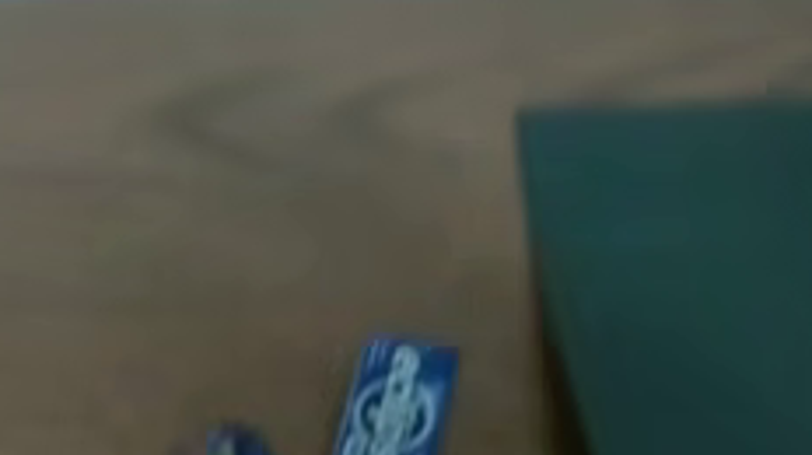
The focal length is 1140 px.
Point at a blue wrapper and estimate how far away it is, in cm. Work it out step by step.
Position in the image: (407, 372)
Endpoints: (340, 425), (439, 446)
Apparent size = sqrt((439 - 340)**2 + (446 - 425)**2) = 101 px
Physical size ~ 3.9 cm
Depth = focal length * physical size / apparent size = 1140 * 3.9 / 101 = 44.0 cm
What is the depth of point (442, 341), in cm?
48.7
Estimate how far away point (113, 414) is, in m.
0.476
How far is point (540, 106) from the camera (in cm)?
55.3
